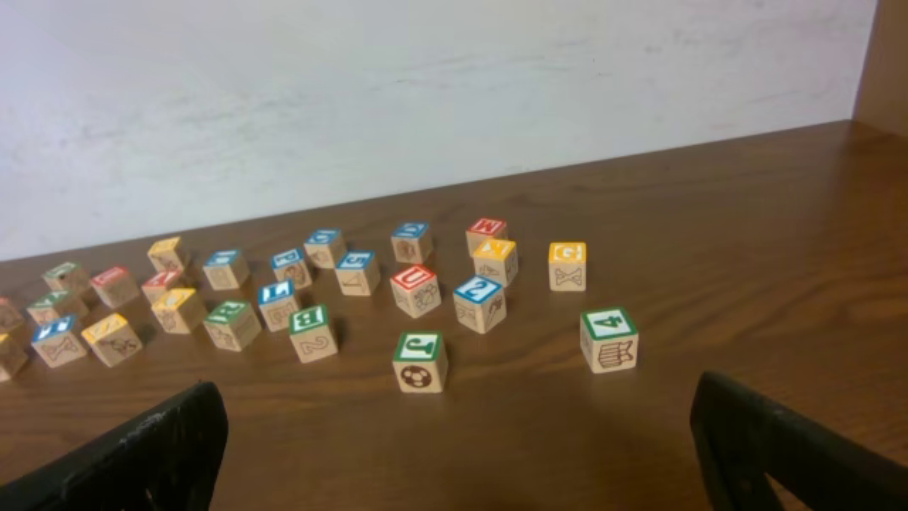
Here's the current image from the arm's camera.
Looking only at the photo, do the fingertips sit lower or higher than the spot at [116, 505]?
higher
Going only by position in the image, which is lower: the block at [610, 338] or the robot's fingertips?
the robot's fingertips
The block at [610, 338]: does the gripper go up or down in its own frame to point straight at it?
down
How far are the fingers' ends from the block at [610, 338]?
~22.9 centimetres
